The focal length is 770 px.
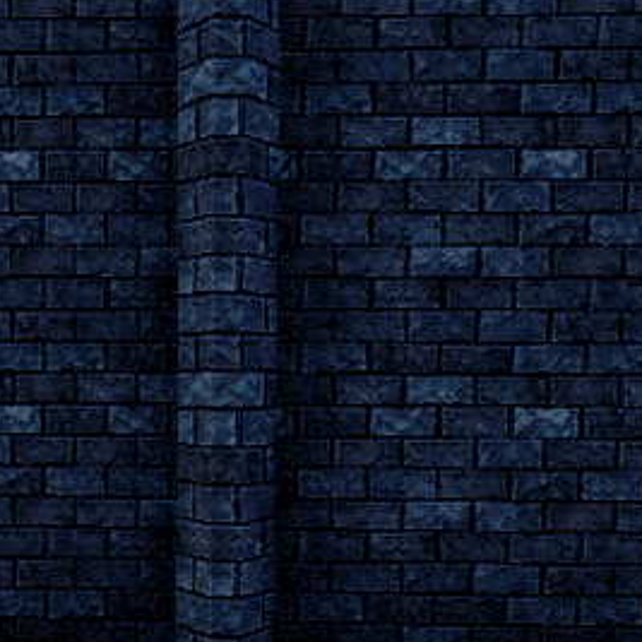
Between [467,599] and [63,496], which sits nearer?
[63,496]

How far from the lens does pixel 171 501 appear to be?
4440 mm

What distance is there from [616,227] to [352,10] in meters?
1.98

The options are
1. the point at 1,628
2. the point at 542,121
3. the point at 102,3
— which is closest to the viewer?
the point at 1,628

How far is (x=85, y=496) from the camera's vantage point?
4370 millimetres

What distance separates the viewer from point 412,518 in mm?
4634

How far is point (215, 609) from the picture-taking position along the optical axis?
3.62 meters

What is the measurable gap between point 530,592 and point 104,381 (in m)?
2.84

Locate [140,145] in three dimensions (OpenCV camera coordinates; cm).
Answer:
(-109, -101, 460)

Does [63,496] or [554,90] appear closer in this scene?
[63,496]

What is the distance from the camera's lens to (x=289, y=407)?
15.0ft

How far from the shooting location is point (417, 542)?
4.62 metres

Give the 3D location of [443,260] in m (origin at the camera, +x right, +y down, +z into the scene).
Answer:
(0.67, -0.31, 4.79)

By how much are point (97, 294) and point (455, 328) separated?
2127 mm

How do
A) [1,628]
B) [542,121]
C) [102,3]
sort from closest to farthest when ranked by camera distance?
[1,628] < [102,3] < [542,121]

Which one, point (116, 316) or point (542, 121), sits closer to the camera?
point (116, 316)

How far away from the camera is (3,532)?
4.28 metres

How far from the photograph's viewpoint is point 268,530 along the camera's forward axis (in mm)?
3827

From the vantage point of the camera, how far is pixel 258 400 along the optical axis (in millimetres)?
3817

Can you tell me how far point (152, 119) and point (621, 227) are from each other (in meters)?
2.81

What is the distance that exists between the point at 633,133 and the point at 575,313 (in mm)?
1078

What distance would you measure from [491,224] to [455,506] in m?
1.67

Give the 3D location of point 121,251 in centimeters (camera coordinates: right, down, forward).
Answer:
(-121, -40, 453)
